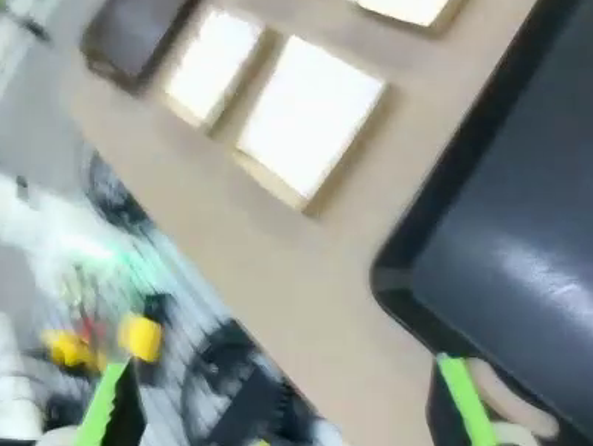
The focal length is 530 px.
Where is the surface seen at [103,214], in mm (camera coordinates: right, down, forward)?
(-353, -15, 940)

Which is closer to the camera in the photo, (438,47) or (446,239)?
(446,239)

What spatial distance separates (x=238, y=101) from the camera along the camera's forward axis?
611 mm

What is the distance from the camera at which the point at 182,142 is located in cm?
65.4

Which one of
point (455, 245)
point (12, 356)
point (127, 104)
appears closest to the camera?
point (455, 245)

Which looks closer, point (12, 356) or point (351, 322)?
point (351, 322)

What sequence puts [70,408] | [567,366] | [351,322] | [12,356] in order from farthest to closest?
[12,356] → [70,408] → [351,322] → [567,366]

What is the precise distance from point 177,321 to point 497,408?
21.50 inches

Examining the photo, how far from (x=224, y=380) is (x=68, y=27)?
3189mm

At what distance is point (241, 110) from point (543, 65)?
34.0 centimetres

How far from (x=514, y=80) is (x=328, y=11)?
0.812ft

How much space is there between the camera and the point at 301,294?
0.477m

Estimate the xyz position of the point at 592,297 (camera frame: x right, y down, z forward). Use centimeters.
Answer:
(19.9, 4.9, 31.9)

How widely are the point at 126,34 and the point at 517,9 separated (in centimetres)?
65.2

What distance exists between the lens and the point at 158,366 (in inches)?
30.71

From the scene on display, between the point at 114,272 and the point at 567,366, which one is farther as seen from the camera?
the point at 114,272

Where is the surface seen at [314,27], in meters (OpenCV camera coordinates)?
(0.022, -0.216, 0.566)

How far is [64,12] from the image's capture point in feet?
10.844

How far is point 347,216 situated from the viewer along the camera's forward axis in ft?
1.547

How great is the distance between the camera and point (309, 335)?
1.506 ft

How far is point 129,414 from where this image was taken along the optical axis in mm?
124

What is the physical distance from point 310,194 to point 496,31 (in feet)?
0.736

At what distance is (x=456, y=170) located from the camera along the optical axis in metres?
0.401
